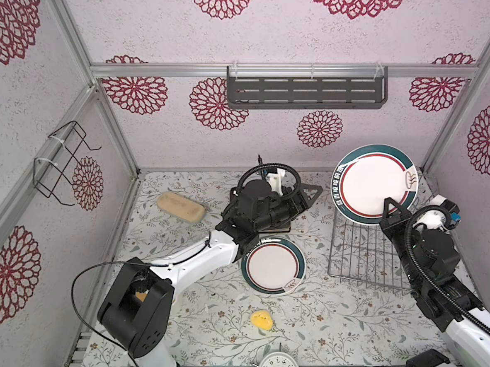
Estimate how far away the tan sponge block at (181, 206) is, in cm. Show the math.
Edges: (156, 198), (206, 215)
Real span ≈ 18.8 cm
Apparent span = sqrt((206 - 156)^2 + (215 - 198)^2) = 53 px
Focal length ≈ 310 px
Depth = focal length * real span / apparent span = 310 * 18.8 / 53 = 110.0 cm
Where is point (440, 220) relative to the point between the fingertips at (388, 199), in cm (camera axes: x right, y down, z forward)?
6.7, 4.2, -9.9
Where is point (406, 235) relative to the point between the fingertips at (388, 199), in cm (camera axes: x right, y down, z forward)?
-3.6, 6.3, -17.4
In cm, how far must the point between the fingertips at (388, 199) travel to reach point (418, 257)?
21.6
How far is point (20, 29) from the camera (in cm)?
69.6
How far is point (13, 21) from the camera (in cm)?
67.4
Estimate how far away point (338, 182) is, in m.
0.785
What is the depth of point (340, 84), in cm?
96.7
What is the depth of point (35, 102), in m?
0.738
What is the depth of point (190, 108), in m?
1.058
